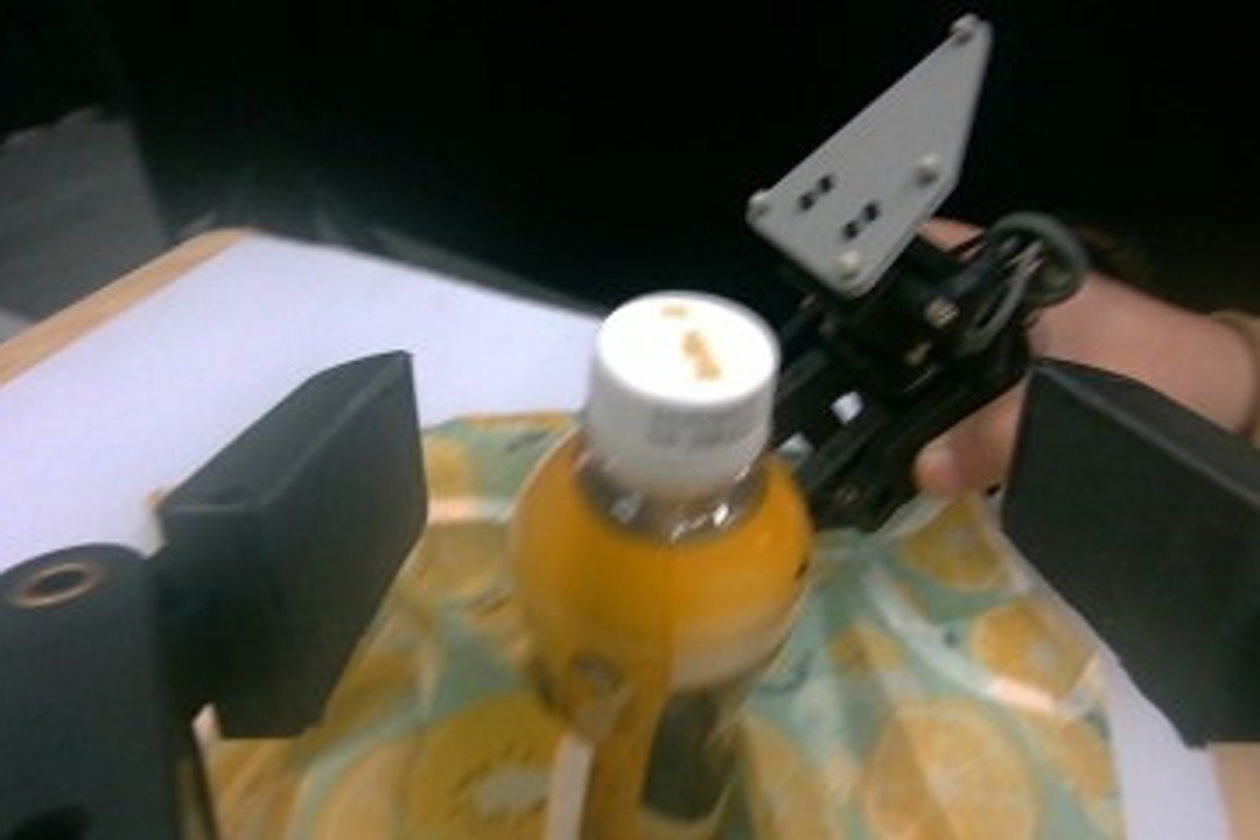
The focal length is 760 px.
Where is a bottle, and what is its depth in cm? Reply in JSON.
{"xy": [663, 530], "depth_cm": 12.8}
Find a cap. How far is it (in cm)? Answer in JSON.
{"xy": [684, 376], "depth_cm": 11.7}
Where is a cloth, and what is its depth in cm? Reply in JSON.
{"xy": [925, 719], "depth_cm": 21.1}
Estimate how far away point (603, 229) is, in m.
1.308
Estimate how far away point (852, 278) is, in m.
0.202
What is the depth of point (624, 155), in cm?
121.4
